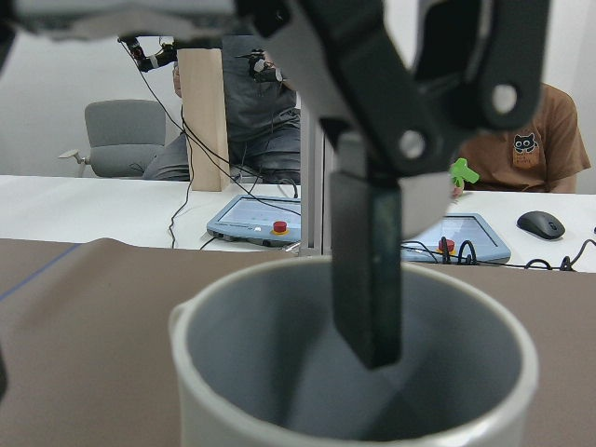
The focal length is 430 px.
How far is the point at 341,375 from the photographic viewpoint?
14.2 cm

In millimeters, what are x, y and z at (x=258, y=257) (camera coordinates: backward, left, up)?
(-641, 61, -53)

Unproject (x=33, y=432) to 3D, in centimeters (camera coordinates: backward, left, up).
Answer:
(-35.2, 21.8, -17.3)

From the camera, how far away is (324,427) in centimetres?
14.5

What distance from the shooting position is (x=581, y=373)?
1.351 ft

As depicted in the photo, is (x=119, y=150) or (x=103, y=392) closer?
(x=103, y=392)

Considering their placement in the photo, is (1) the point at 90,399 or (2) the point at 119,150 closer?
(1) the point at 90,399

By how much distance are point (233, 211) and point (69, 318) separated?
56.3 cm

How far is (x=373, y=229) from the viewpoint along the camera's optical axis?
10.0 cm

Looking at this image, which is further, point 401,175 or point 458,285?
point 458,285

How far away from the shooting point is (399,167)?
9.0cm

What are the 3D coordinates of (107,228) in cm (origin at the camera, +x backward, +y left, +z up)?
(-103.4, 46.0, -1.6)

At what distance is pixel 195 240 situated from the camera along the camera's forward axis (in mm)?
958

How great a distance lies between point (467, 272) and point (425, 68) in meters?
0.548

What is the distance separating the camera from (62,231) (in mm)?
1026

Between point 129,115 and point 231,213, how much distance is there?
173.1 cm

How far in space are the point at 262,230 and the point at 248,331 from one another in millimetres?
805

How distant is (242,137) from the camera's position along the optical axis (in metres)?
1.578

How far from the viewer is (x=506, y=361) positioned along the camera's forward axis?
0.111 meters

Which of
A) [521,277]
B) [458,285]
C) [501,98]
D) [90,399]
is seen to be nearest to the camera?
[501,98]

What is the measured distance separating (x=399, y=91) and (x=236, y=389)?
0.096 m

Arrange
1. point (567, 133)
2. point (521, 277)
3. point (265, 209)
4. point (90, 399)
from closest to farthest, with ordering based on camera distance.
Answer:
point (90, 399)
point (521, 277)
point (265, 209)
point (567, 133)

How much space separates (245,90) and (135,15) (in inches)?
61.01
